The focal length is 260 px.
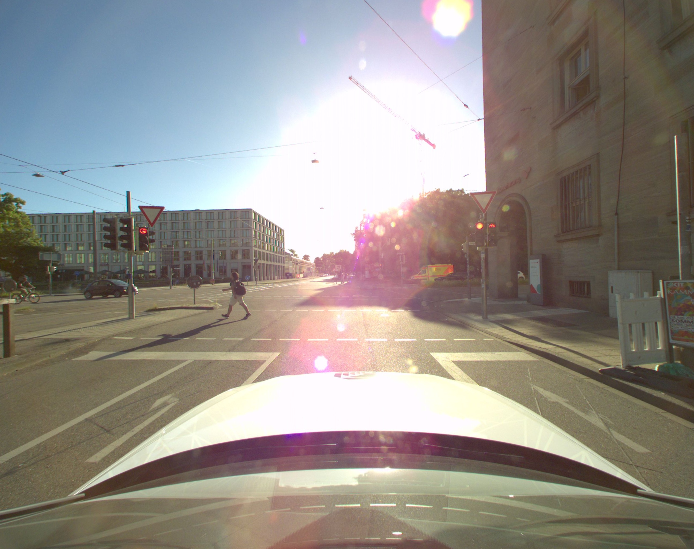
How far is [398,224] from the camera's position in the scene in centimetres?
4457

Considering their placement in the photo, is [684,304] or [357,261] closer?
[684,304]

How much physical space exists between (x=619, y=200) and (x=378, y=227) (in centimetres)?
4023

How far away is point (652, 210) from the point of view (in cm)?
646

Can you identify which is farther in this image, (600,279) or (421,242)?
(421,242)

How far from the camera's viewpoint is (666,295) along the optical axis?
363 centimetres

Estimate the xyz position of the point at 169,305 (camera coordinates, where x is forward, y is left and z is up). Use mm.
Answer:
(13782, 9698, -1729)

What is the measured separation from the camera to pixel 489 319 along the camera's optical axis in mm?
8318

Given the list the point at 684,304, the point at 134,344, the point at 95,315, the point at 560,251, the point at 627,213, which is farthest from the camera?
the point at 95,315

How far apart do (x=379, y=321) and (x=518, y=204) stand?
965 centimetres

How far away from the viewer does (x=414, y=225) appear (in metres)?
44.6

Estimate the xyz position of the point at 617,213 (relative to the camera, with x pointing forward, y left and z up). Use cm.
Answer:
(729, -745, 164)

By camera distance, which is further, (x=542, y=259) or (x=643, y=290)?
(x=542, y=259)

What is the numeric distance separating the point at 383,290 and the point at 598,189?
16353 mm

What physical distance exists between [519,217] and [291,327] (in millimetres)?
12985

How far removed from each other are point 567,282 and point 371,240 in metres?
37.7

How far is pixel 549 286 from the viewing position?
994 cm

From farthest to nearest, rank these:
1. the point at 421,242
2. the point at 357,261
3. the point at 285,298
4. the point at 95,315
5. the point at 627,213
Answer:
the point at 357,261, the point at 421,242, the point at 285,298, the point at 95,315, the point at 627,213

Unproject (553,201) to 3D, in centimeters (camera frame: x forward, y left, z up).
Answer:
(968, -750, 261)

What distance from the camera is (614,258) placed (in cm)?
743

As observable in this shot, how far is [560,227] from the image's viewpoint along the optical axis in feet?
30.5

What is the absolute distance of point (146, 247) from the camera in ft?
29.4

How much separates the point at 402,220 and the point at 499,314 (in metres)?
36.6
